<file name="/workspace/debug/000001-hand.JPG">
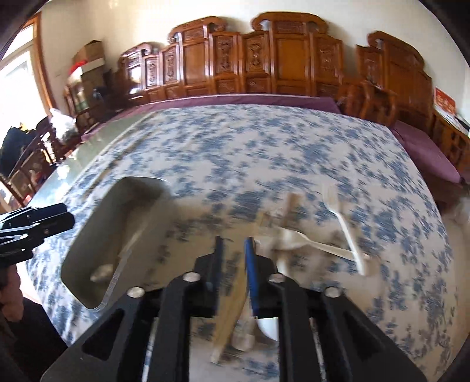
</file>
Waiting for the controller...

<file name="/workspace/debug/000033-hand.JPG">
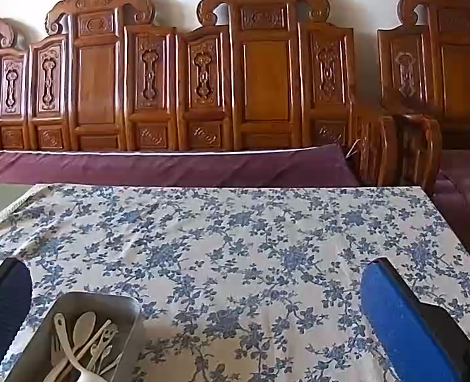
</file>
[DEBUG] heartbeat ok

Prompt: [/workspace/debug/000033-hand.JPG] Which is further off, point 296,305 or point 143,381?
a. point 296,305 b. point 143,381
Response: a. point 296,305

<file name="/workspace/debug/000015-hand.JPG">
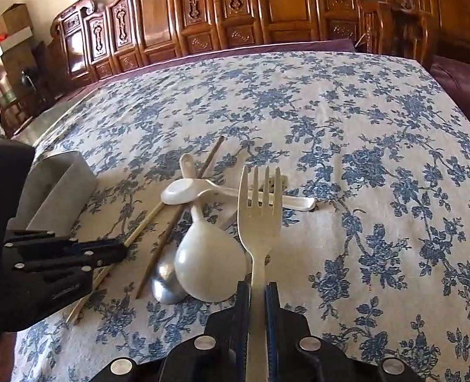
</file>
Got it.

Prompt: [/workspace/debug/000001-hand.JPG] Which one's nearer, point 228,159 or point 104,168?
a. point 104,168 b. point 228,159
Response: b. point 228,159

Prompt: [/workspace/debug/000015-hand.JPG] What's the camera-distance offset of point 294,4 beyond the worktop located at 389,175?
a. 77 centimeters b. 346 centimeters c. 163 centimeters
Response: a. 77 centimeters

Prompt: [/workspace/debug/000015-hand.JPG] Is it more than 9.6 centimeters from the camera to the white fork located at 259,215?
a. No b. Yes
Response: b. Yes

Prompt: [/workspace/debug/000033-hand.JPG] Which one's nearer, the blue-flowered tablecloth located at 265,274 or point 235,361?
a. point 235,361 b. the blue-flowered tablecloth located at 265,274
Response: a. point 235,361

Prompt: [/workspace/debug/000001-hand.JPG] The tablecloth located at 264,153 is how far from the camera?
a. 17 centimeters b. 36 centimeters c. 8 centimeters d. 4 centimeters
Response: b. 36 centimeters

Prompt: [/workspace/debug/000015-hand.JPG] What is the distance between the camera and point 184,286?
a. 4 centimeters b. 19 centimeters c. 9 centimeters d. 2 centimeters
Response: b. 19 centimeters

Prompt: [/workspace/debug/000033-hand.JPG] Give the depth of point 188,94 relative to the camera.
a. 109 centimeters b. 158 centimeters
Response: b. 158 centimeters

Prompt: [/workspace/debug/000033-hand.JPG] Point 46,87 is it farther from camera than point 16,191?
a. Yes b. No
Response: a. Yes

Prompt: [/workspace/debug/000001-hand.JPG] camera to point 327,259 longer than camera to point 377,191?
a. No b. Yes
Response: a. No

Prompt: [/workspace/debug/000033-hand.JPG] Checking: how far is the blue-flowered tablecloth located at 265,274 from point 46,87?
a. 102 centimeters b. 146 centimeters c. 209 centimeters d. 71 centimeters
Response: b. 146 centimeters

